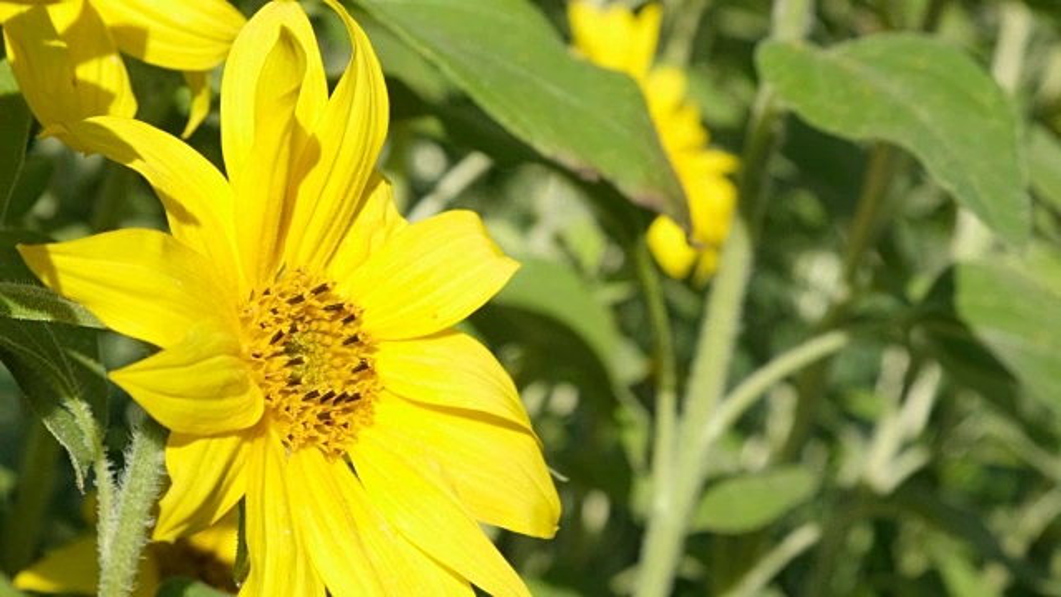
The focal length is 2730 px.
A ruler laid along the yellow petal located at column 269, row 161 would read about 3.7 centimeters.
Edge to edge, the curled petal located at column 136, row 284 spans 1.4 centimeters.
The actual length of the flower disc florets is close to 2.8 centimeters.
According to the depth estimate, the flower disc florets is 41.2 centimeters from the camera.
